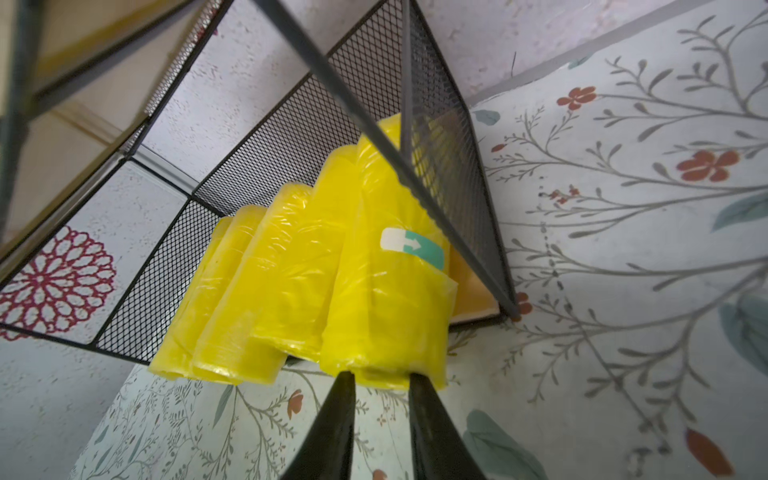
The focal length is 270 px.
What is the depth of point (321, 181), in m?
0.19
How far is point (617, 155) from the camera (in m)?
0.13
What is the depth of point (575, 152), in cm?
14.6
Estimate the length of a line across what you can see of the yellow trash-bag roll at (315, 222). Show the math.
Actual size ≈ 12.7 cm
Edge pixels: (284, 351), (333, 151)
Size in the image = sqrt((333 - 284)^2 + (351 - 151)^2) = 206 px
